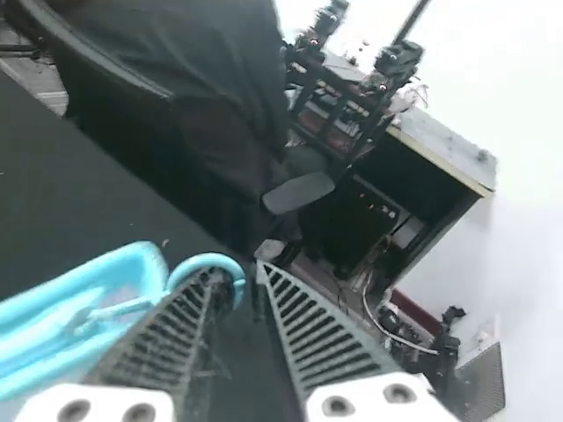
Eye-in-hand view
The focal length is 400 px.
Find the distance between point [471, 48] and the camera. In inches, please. 50.8in.
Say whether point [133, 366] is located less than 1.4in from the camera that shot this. Nope.
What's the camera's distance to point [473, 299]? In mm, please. 1372mm.
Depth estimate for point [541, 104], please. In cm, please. 119.5cm.
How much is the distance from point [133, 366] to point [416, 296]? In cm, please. 158.3cm.
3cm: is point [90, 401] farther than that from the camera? Yep.
